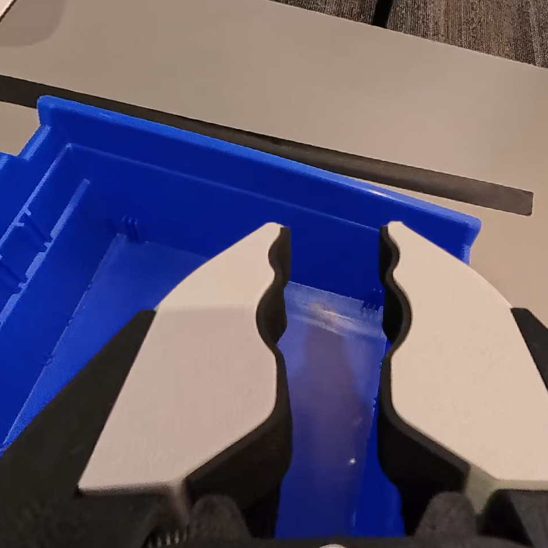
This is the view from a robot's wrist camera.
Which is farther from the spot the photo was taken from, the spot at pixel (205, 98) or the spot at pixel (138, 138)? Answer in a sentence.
Checking the spot at pixel (205, 98) against the spot at pixel (138, 138), the farther from the camera turns out to be the spot at pixel (205, 98).
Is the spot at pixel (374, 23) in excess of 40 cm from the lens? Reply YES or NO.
YES
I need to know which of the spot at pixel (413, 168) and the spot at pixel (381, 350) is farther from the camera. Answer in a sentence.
Of the pair the spot at pixel (413, 168) and the spot at pixel (381, 350), the one farther out is the spot at pixel (413, 168).
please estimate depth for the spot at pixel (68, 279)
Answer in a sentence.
In this image, the depth of the spot at pixel (68, 279) is roughly 27.2 cm.
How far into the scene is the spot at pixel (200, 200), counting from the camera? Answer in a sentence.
The estimated depth of the spot at pixel (200, 200) from the camera is 25.4 cm.
